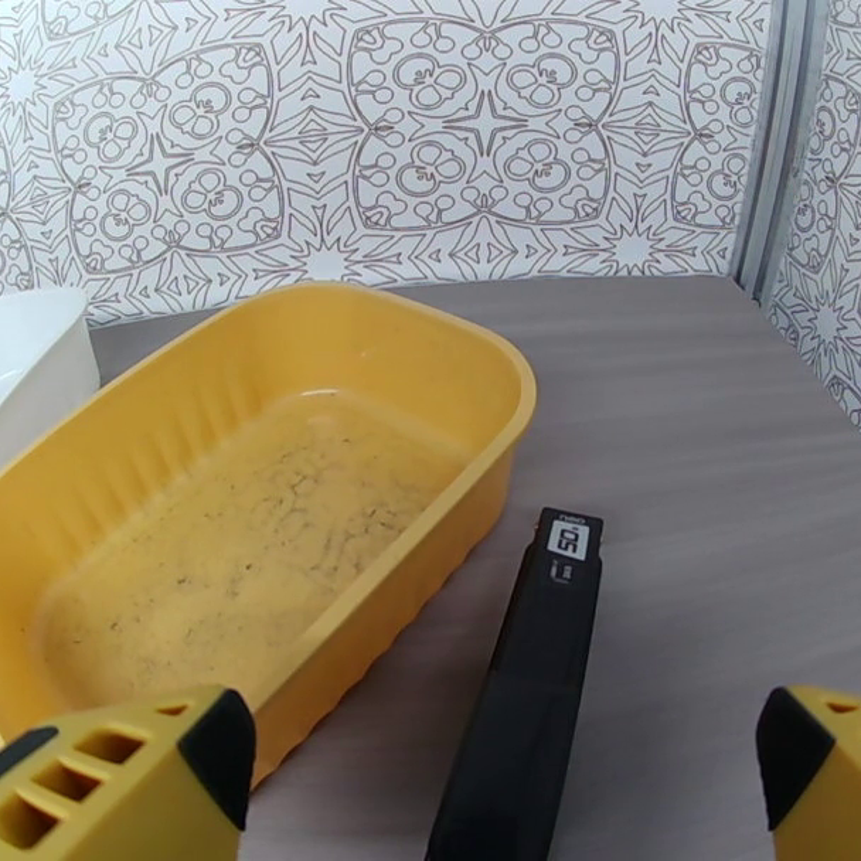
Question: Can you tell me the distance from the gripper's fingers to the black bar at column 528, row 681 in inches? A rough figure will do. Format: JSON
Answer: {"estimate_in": 2}

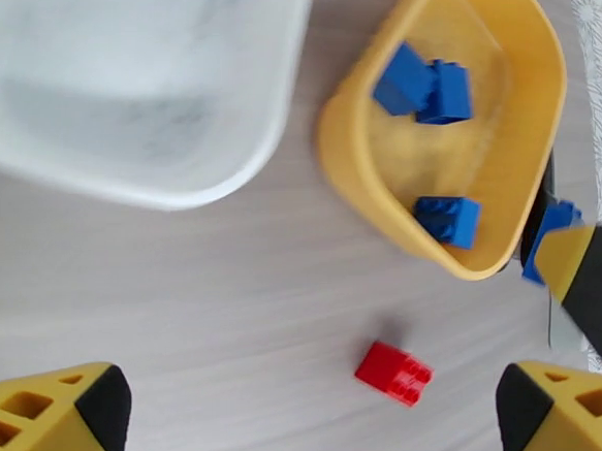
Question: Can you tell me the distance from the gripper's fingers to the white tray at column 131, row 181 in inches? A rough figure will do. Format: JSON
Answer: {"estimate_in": 5}

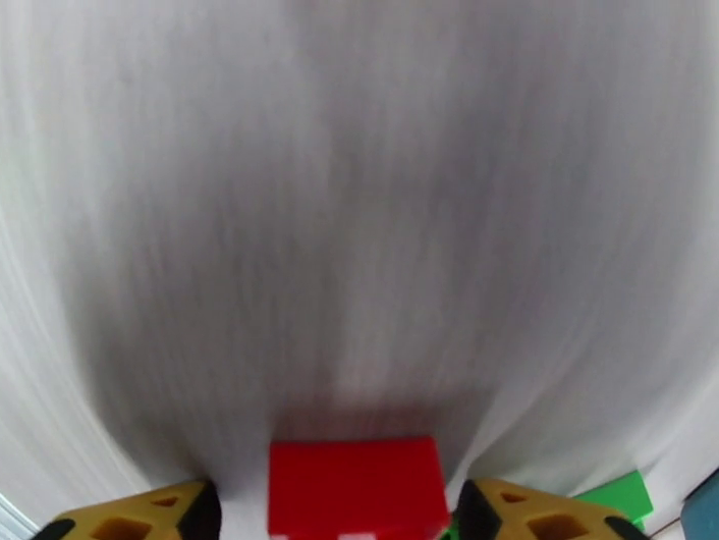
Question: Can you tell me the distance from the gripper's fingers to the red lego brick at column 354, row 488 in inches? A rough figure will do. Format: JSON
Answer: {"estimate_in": 1}

